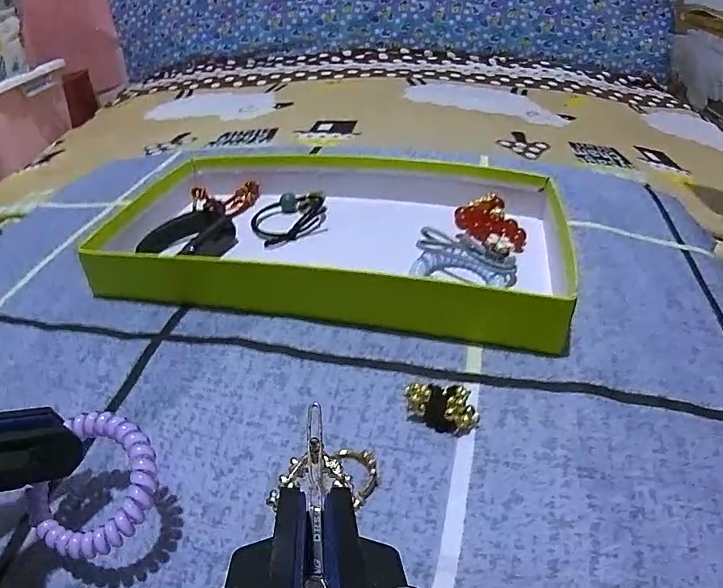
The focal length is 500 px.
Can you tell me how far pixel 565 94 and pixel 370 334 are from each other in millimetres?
1075

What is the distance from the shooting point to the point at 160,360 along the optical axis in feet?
0.745

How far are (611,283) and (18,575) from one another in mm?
331

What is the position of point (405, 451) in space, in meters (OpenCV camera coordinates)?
(0.017, 0.059, 0.183)

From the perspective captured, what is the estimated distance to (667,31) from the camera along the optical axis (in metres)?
1.120

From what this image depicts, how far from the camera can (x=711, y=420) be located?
18.6 cm

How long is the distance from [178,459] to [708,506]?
21.7cm

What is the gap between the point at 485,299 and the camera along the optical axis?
0.720 feet

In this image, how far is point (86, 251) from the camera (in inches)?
10.41

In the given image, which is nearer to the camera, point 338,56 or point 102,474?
point 102,474

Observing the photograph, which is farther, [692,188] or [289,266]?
[692,188]

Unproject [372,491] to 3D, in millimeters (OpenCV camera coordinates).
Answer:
(5, 70, 168)

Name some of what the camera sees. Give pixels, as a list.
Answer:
- silver-gold chain bracelet [317,458]

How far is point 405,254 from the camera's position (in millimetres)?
301

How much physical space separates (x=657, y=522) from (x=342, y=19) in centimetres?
143.6

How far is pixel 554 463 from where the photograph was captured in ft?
0.572

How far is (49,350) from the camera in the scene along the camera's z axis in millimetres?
240

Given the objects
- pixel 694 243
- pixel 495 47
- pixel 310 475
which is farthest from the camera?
pixel 495 47
